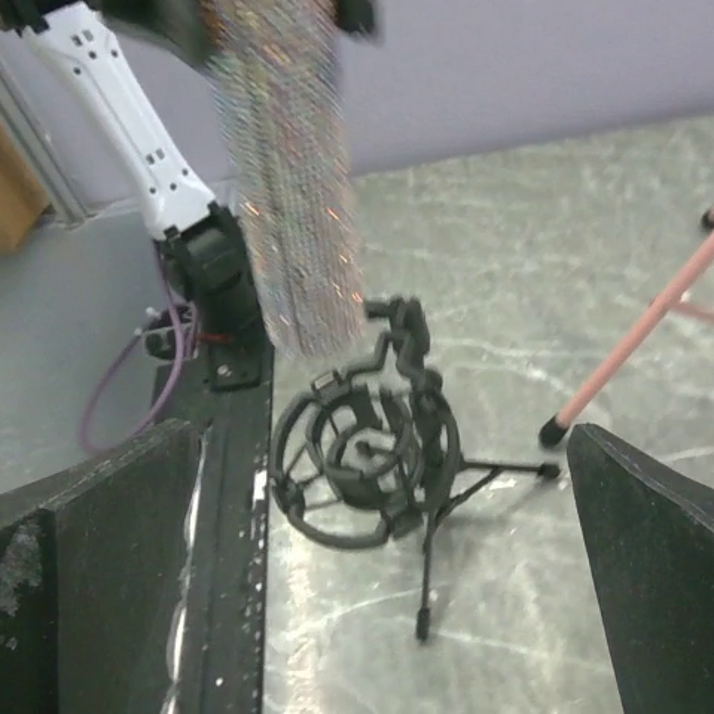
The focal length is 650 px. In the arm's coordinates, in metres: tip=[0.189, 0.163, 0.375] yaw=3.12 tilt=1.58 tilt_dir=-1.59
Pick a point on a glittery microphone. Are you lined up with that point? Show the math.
Glittery microphone: pixel (272, 66)
Where the gripper would land if it went straight down: below the image
Error right in the image ≈ -0.024 m
Error up in the image ≈ 0.087 m
Image right, in the arm's axes = (cos(yaw), sin(yaw)) = (cos(3.12), sin(3.12)) = (-1.000, 0.022)
Image up, in the arm's axes = (-sin(yaw), cos(yaw)) = (-0.022, -1.000)
Move = error right × image right + error up × image up = -0.024 × (-1.000, 0.022) + 0.087 × (-0.022, -1.000) = (0.022, -0.088) m
Goal = tip + move = (0.189, 0.163) + (0.022, -0.088) = (0.211, 0.075) m
Length of the move = √(0.022² + (-0.088)²) = 0.091 m
Lined up (within 0.02 m)? 0.091 ≥ 0.02, so no
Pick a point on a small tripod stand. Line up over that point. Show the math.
Small tripod stand: pixel (394, 484)
Where the gripper would land if it went straight down: below the image
Error right in the image ≈ -0.022 m
Error up in the image ≈ 0.078 m
Image right, in the arm's axes = (cos(yaw), sin(yaw)) = (cos(3.12), sin(3.12)) = (-1.000, 0.022)
Image up, in the arm's axes = (-sin(yaw), cos(yaw)) = (-0.022, -1.000)
Move = error right × image right + error up × image up = -0.022 × (-1.000, 0.022) + 0.078 × (-0.022, -1.000) = (0.020, -0.078) m
Goal = tip + move = (0.189, 0.163) + (0.020, -0.078) = (0.209, 0.085) m
Length of the move = √(0.020² + (-0.078)²) = 0.081 m
Lined up before moving (within 0.02 m)? 0.081 ≥ 0.02, so no
